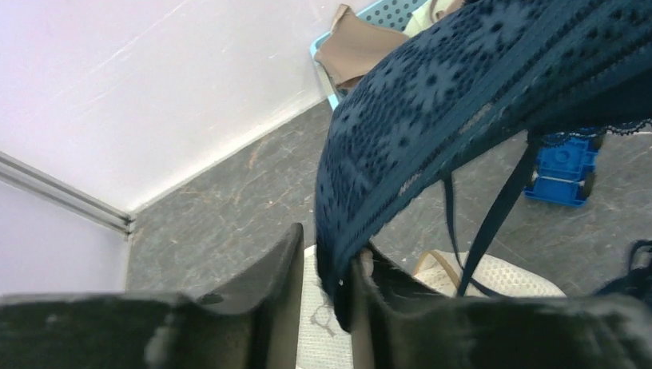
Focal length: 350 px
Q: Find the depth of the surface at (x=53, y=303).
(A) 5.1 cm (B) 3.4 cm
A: (B) 3.4 cm
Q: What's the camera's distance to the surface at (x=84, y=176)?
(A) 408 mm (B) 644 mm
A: (B) 644 mm
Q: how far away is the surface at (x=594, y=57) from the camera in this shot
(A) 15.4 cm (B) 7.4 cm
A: (B) 7.4 cm
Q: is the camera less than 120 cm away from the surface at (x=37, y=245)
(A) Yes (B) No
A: (A) Yes
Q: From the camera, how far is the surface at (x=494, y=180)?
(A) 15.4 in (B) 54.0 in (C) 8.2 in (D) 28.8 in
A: (A) 15.4 in
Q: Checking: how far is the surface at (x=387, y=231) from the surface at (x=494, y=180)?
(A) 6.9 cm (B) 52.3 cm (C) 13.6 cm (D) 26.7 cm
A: (C) 13.6 cm
